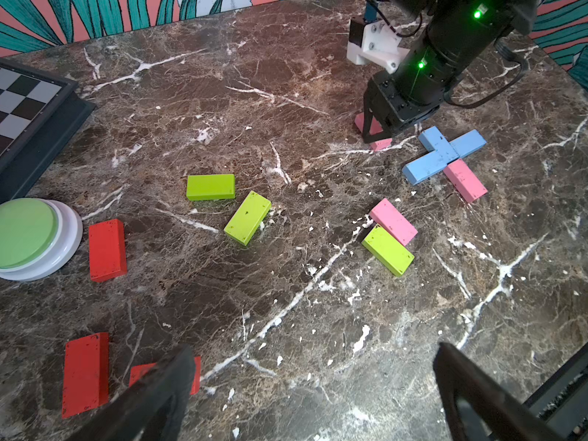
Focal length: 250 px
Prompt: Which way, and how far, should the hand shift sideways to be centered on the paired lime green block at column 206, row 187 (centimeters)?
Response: Roughly 13.6 centimeters left for the paired lime green block at column 206, row 187.

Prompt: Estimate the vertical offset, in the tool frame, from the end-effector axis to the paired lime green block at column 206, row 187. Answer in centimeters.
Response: For the arm to point straight at the paired lime green block at column 206, row 187, its up/down shift in gripper coordinates is 2.6 centimeters down.

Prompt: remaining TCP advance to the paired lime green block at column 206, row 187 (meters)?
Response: Looks like 0.237 meters.

